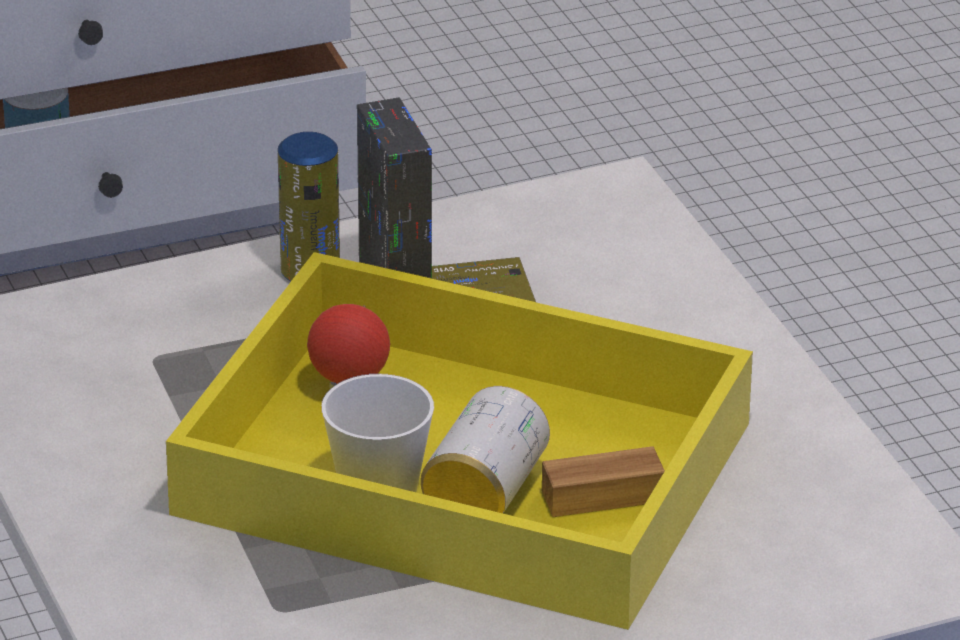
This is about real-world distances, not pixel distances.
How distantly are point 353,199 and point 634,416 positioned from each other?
1555 millimetres

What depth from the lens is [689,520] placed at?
329.7cm

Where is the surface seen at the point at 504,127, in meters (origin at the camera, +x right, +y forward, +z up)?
(0.031, 5.074, 0.242)

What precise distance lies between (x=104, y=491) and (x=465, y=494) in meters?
0.306

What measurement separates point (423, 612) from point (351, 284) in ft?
1.278

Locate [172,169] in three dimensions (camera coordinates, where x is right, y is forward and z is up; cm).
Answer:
(-34.5, 452.6, 16.9)

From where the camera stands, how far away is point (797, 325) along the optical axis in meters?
4.713

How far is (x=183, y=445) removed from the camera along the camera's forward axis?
3.261m

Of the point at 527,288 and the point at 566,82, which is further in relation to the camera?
the point at 566,82

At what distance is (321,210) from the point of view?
354.1cm

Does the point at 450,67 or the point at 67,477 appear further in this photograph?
the point at 450,67

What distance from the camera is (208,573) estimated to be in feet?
10.646

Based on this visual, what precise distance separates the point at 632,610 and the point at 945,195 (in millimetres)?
1858

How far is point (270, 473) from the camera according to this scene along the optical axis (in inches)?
127.64

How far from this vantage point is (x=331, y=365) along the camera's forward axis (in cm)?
340.2

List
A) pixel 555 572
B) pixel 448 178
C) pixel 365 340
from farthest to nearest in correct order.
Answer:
1. pixel 448 178
2. pixel 365 340
3. pixel 555 572

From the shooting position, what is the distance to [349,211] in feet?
16.111
